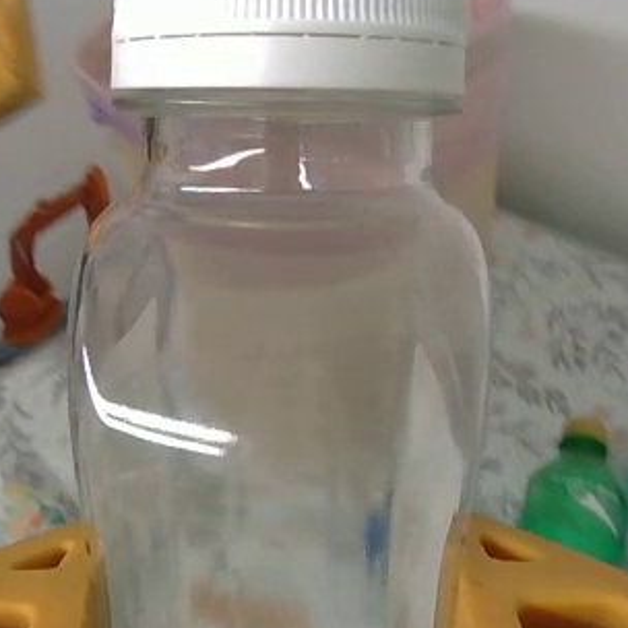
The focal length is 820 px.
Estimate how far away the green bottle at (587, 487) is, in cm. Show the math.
Actual size ≈ 5.3 cm
Endpoints: (534, 475), (624, 496)
Apparent size = √((624 − 534)² + (496 − 475)²) = 92 px
Distance = focal length × actual size / apparent size = 820 × 5.3 / 92 = 47.2 cm
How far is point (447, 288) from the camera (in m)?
0.08
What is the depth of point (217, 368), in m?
0.07
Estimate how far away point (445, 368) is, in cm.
7.5
